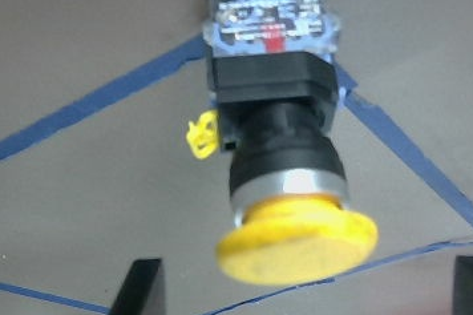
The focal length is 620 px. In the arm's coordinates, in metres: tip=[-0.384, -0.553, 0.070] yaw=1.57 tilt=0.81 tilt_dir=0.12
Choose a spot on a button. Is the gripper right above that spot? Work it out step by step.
Button: at (287, 141)
Where the gripper would land: (309, 275)
Offset right in the image ≈ -0.003 m
Offset up in the image ≈ 0.033 m
Image right, in the arm's axes = (cos(yaw), sin(yaw)) = (cos(1.57), sin(1.57)) = (0.001, 1.000)
Image up, in the arm's axes = (-sin(yaw), cos(yaw)) = (-1.000, 0.001)
Move = offset right × image right + offset up × image up = -0.003 × (0.001, 1.000) + 0.033 × (-1.000, 0.001) = (-0.033, -0.003) m
Target = tip + move = (-0.384, -0.553) + (-0.033, -0.003) = (-0.417, -0.556) m
Distance to move = √((-0.033)² + (-0.003)²) = 0.033 m
Lined up (within 0.02 m)? 0.033 ≥ 0.02, so no
